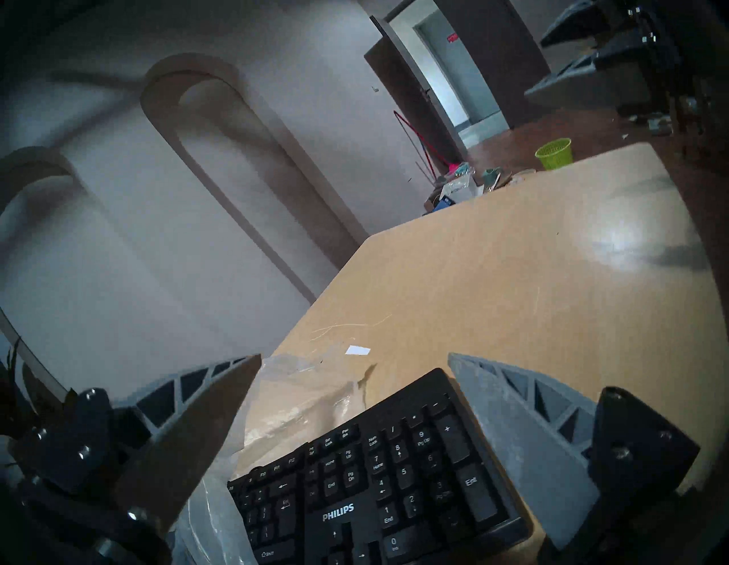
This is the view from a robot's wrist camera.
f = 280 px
**Which of the small white scrap at (357, 350) and the keyboard at (393, 481) is at the greater distance from the camera?**
the small white scrap

**What's the depth to the surface at (377, 41)?**
3.19m

**Estimate the distance from the camera to the surface at (400, 494).**
0.17m

